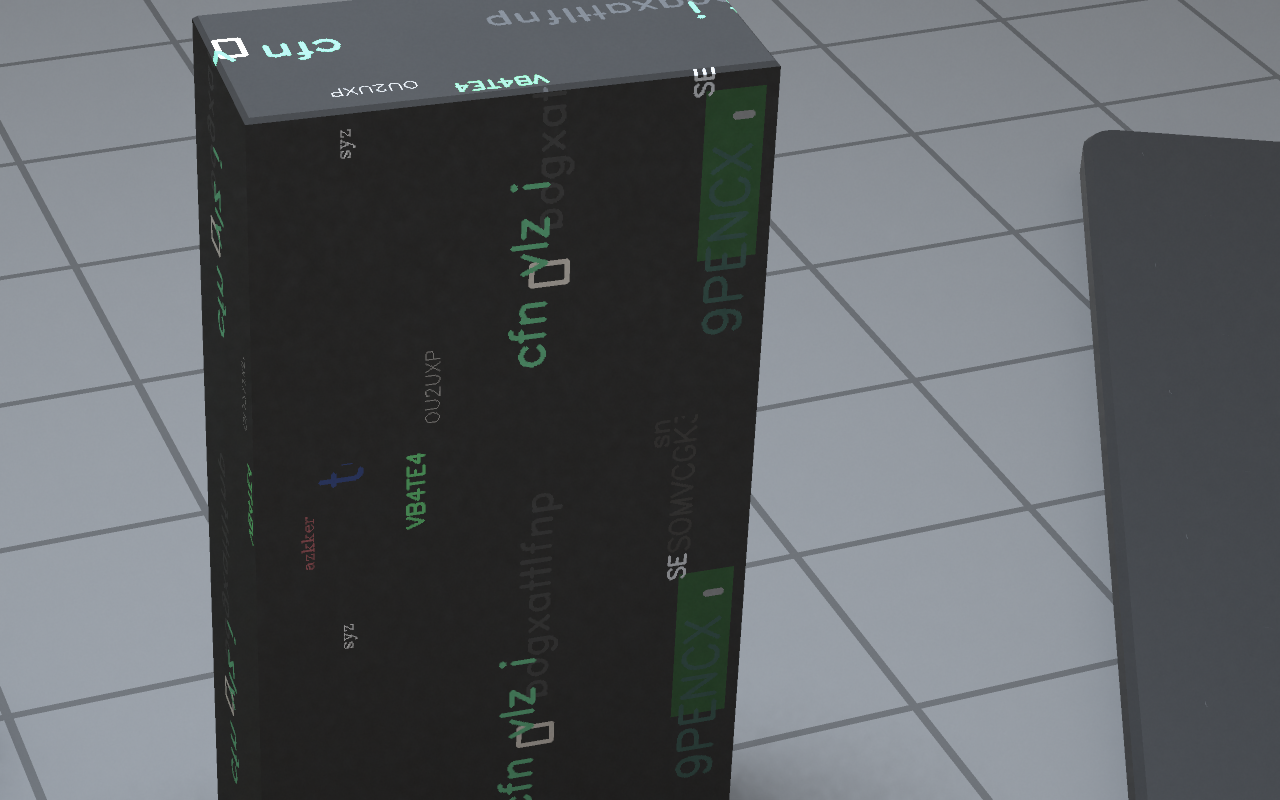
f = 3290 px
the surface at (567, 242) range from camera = 0.552 m.
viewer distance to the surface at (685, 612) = 0.601 m.
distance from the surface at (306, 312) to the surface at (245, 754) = 0.101 m.
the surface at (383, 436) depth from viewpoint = 0.560 m.
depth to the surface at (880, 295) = 0.835 m.
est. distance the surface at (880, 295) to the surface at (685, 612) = 0.248 m.
